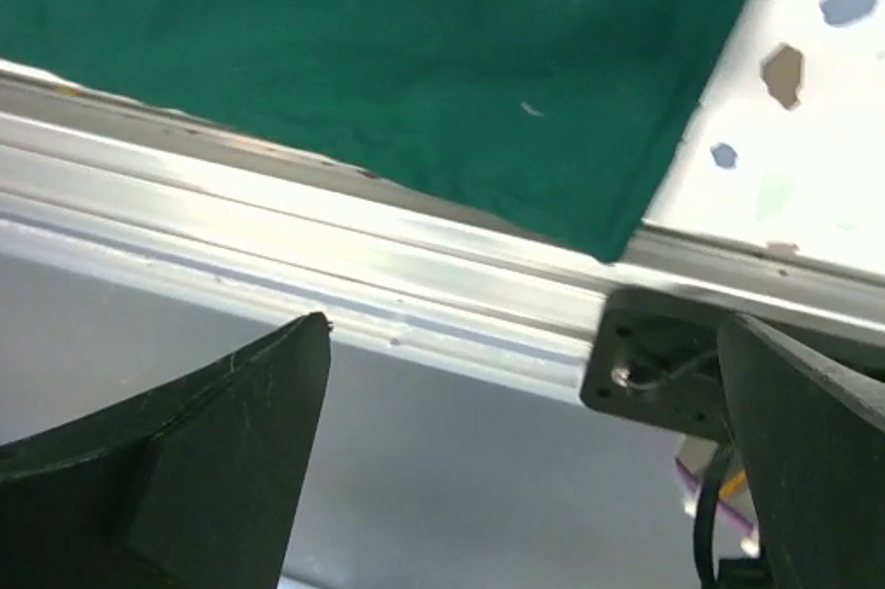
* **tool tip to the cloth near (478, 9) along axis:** 9.4cm
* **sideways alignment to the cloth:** 1.3cm to the left
